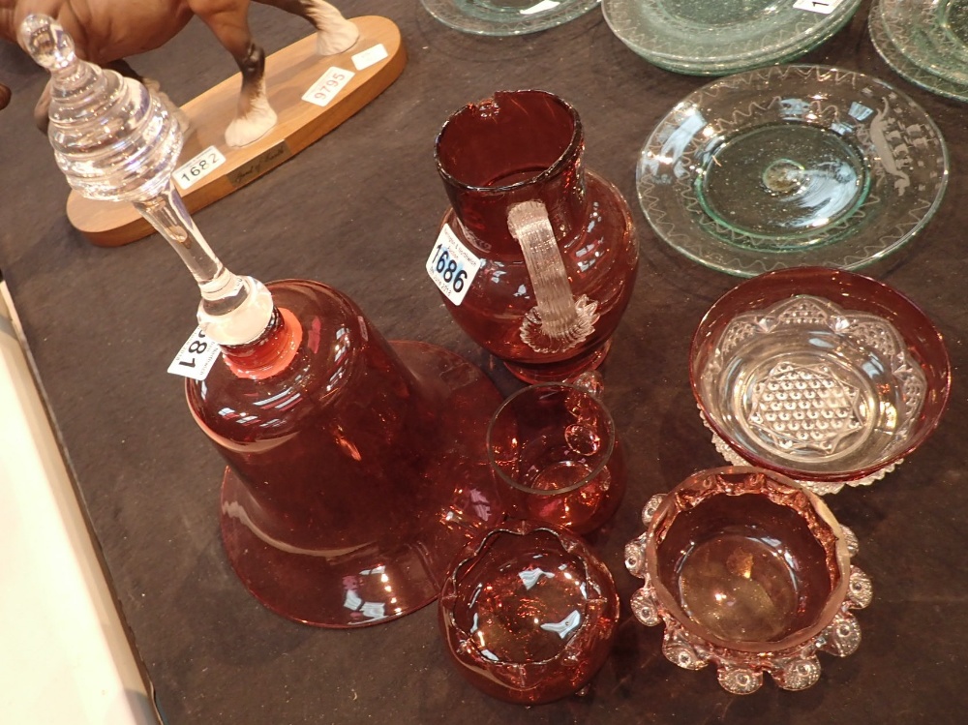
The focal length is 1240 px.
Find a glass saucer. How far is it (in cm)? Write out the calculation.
Location: (793, 169)
Edge pixels: (636, 181), (947, 161)
Span in pixels = sqrt((947 - 636)**2 + (181 - 161)**2) = 312 px
Actual span ~ 17.1 cm
Depth = focal length * actual span / span in pixels = 1240 * 17.1 / 312 = 68.0 cm
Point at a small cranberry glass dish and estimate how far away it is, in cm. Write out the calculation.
Location: (819, 376)
Edge pixels: (689, 360), (947, 393)
Span in pixels = sqrt((947 - 689)**2 + (393 - 360)**2) = 260 px
Actual span ~ 12.4 cm
Depth = focal length * actual span / span in pixels = 1240 * 12.4 / 260 = 59.1 cm
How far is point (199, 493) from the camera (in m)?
0.679
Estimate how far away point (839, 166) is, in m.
0.675
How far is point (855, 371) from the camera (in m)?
0.600
